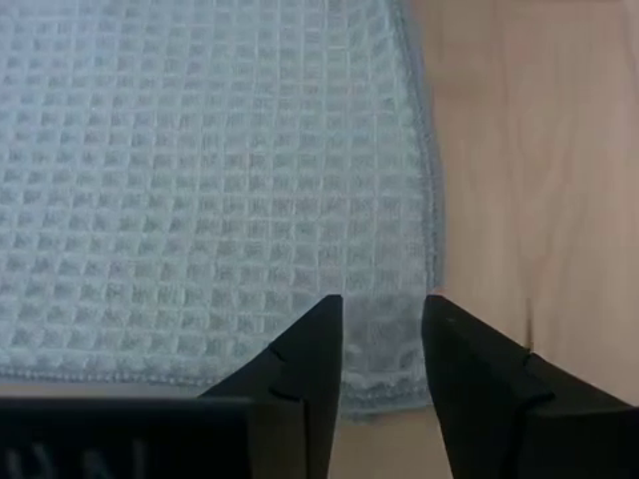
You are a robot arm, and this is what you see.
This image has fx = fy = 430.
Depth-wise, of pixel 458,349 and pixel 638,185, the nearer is pixel 458,349.
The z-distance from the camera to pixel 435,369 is 9.1 centimetres.
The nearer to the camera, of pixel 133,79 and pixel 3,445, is pixel 3,445.
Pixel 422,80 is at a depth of 14.0 centimetres.
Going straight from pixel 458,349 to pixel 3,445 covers 6.6 centimetres.
